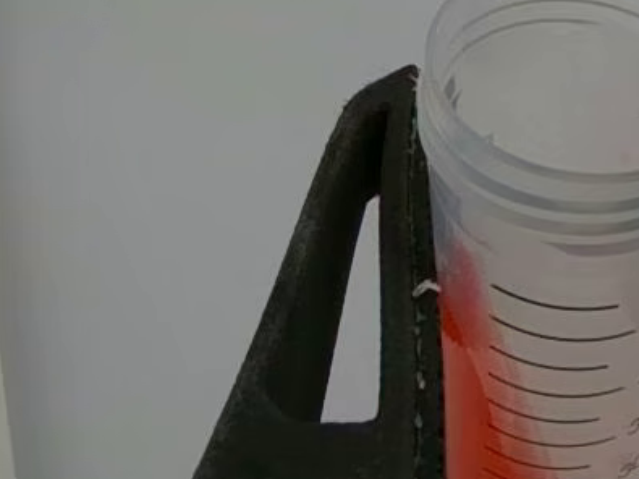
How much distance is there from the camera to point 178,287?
1.238 ft

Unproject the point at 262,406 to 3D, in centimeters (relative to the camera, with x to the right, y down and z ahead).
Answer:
(-0.4, 1.3, 8.8)

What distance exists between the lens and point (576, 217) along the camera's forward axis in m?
0.099

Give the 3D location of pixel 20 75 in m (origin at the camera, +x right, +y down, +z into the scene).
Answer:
(-0.107, -0.060, 0.397)

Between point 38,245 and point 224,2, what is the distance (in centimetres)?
10.8

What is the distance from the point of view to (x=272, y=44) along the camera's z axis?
383mm

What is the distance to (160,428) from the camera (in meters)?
0.372

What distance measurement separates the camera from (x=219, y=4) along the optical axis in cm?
38.8

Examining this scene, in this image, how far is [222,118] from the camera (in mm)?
383

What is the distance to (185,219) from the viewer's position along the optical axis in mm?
380

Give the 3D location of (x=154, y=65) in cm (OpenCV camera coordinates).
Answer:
(-5.8, -6.3, 38.9)

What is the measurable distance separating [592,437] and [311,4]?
0.925 feet

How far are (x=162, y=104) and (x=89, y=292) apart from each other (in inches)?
2.76

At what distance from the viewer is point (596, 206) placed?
9.8 centimetres

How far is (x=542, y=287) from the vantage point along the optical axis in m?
0.106
